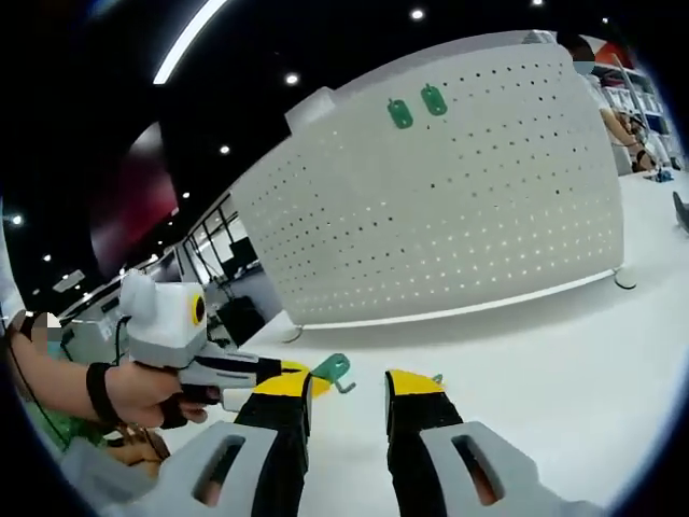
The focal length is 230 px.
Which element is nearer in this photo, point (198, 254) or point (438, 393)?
point (438, 393)

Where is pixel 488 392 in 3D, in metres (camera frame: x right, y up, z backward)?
(0.148, -0.134, -0.180)

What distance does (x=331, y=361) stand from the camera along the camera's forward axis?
0.19 metres

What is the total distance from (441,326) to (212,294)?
5453 millimetres

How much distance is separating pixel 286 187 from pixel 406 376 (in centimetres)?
37.2

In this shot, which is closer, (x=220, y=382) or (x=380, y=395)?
(x=220, y=382)

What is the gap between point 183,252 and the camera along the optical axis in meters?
5.49

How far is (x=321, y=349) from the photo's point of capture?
41.1 cm

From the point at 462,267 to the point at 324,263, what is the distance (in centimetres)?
23.8

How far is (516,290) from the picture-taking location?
278 millimetres

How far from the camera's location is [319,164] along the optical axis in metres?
0.34

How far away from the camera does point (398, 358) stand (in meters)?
0.30

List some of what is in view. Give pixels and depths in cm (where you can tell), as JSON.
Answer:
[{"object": "person", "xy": [599, 98]}, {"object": "pegboard", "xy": [463, 205], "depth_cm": 27.1}, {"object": "green hook", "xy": [334, 369], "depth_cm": 19.0}]

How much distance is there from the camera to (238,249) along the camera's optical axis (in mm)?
2715

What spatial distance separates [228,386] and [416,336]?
0.920ft

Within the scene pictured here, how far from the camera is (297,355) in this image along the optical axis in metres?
0.42

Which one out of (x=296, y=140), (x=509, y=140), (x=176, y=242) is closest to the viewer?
(x=509, y=140)

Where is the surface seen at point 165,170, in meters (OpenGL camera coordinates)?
(-0.518, 0.271, -0.447)
